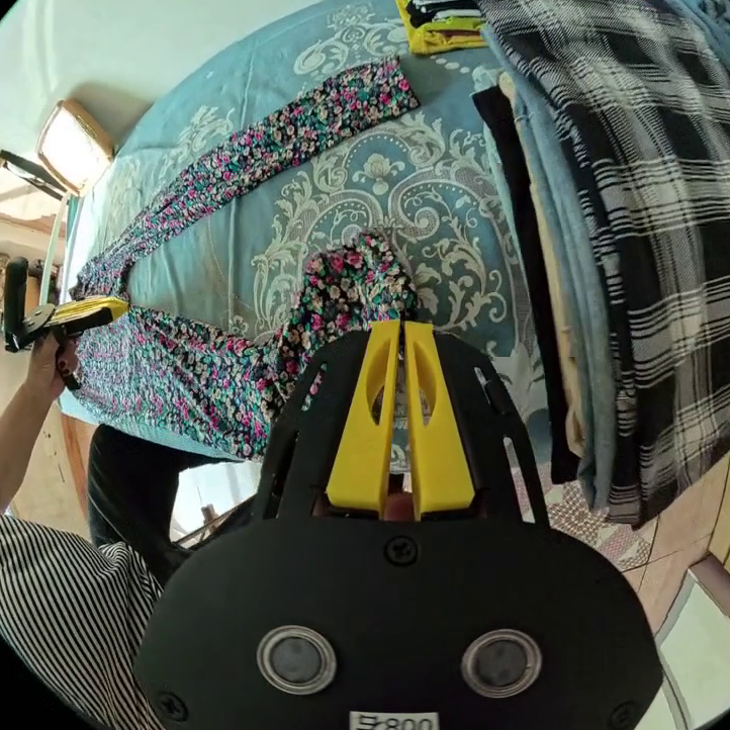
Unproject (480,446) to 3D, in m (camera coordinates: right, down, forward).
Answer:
(0.030, 0.022, 0.070)

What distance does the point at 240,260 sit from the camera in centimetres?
34.5

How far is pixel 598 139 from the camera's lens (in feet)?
0.249

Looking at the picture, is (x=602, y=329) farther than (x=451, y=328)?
No

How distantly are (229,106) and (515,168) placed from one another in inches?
22.18

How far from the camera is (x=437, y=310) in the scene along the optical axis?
251 mm

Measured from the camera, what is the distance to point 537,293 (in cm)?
17.5

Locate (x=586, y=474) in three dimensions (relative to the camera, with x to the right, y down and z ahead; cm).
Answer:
(14.1, 7.7, 14.3)

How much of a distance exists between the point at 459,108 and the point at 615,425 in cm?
35.4

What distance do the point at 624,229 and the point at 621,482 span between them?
0.137m

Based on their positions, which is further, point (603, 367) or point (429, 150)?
point (429, 150)

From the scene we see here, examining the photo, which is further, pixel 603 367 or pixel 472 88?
pixel 472 88

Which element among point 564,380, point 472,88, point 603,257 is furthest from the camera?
point 472,88

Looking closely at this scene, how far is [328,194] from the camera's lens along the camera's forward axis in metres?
0.294

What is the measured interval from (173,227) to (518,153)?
1.721 ft

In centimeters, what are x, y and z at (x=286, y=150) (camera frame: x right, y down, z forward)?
(-11.3, -27.7, 30.3)

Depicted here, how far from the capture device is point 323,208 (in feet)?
0.974

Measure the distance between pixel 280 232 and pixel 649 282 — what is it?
0.358m

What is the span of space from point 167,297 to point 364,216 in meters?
0.367

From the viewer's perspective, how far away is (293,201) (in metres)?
0.312

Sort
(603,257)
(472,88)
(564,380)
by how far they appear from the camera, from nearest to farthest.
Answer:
(603,257), (564,380), (472,88)

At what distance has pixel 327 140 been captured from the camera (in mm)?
276

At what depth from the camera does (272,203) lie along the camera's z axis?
32.5 centimetres
